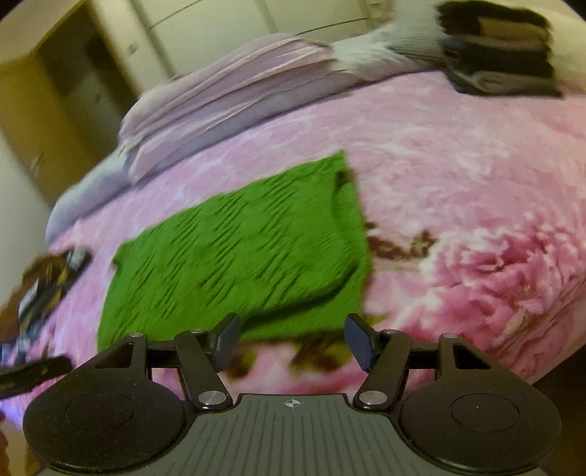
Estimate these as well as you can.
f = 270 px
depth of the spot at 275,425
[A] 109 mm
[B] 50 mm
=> [B]
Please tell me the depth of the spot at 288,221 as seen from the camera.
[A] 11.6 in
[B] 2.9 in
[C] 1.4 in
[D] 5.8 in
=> [A]
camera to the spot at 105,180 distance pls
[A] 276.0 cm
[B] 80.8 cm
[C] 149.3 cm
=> [B]
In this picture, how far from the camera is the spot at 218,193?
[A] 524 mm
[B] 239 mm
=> [A]
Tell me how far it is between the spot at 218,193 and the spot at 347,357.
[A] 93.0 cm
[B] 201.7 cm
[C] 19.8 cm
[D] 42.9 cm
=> [D]
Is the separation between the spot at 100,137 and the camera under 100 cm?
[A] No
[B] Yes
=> [A]
